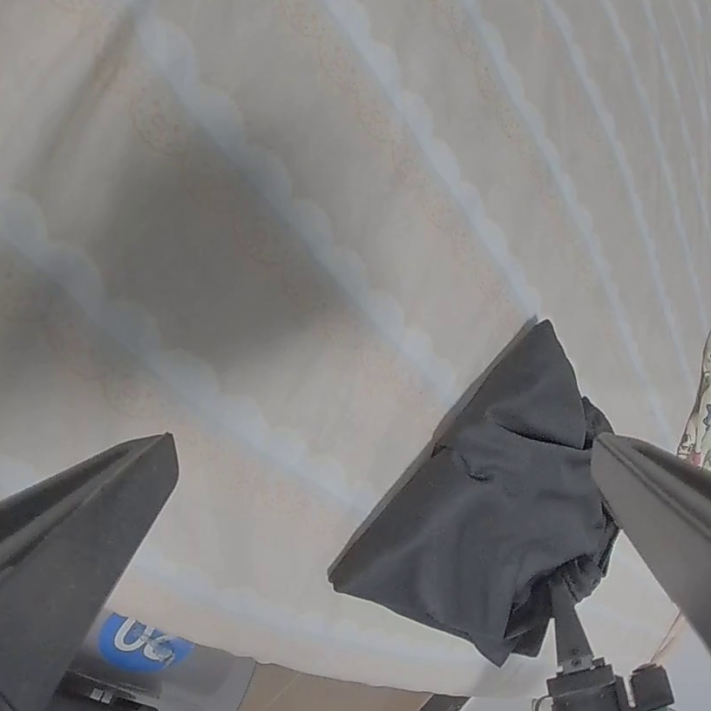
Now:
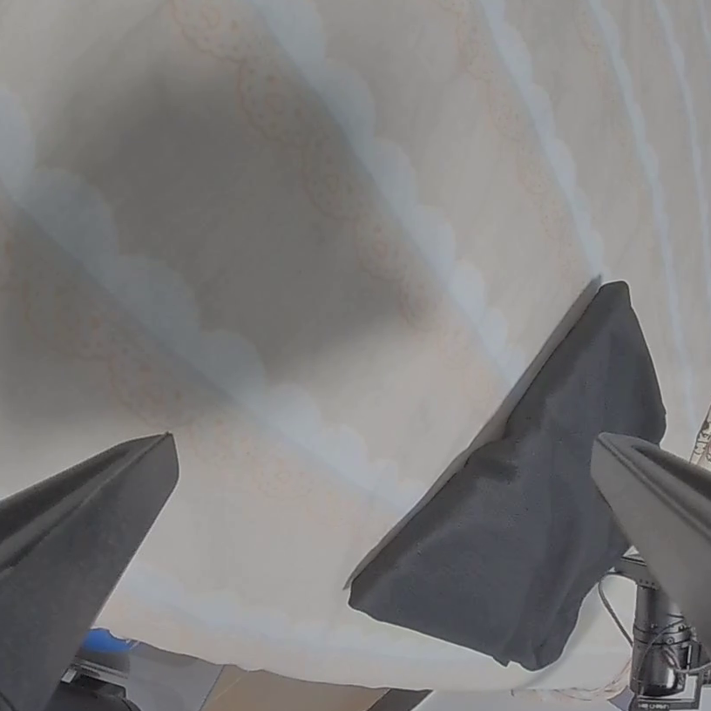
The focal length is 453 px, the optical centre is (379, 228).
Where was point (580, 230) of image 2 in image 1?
[516, 287]
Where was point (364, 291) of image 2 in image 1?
[333, 356]
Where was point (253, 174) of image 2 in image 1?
[247, 285]
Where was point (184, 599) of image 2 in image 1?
[212, 591]
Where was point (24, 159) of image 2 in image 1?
[96, 292]
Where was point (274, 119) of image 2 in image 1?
[259, 247]
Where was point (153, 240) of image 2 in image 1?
[184, 335]
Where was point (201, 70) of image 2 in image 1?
[207, 220]
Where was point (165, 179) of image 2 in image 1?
[189, 295]
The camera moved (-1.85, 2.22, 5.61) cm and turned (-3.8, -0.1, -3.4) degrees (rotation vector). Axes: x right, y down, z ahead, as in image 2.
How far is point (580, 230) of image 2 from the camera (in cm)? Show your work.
Same point in image 1: (516, 287)
Lens distortion: too large to triangulate
Estimated depth ≈ 21.6 cm
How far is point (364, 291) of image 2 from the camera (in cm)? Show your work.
Same point in image 1: (333, 356)
Lens distortion: small
Without the rotation = (333, 356) rotated by (3.8, 0.1, 3.4) degrees = (328, 321)
Disparity in x = 328 - 364 = -36 px
Pixels from centre = 328 - 379 = -51 px
Depth = (focal length × move right - pixels from centre × move ahead) / disparity = (453 × (-1.85) - (-51) × 5.61) / (-36) = (-838.05 - (-286.11)) / (-36) = -551.94 / (-36) = 15.3 cm
